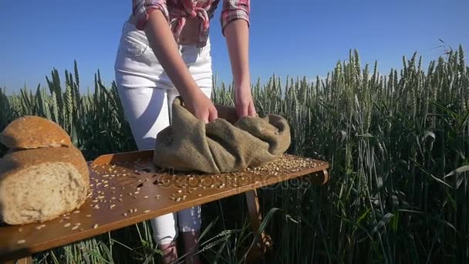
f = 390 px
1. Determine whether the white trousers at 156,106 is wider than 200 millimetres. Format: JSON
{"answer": true}
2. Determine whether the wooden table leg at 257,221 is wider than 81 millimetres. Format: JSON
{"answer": false}
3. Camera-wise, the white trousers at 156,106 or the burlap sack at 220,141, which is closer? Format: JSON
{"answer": "burlap sack"}
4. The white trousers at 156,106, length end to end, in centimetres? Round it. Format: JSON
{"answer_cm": 82}
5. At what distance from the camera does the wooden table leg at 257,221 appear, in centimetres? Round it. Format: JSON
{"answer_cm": 156}
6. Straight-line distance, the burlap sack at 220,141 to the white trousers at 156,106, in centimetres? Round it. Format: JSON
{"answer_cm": 41}
